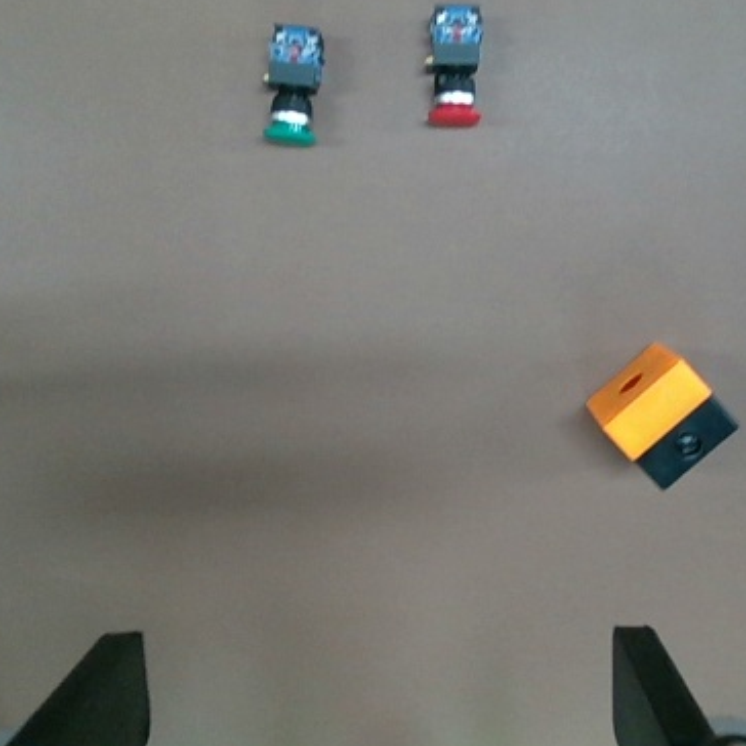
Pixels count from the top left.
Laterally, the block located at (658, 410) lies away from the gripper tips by 17.0cm to the right.
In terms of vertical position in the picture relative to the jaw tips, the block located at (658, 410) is further up.
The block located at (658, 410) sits 54.6cm from the camera.
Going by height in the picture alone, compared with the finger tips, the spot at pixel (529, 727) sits lower.
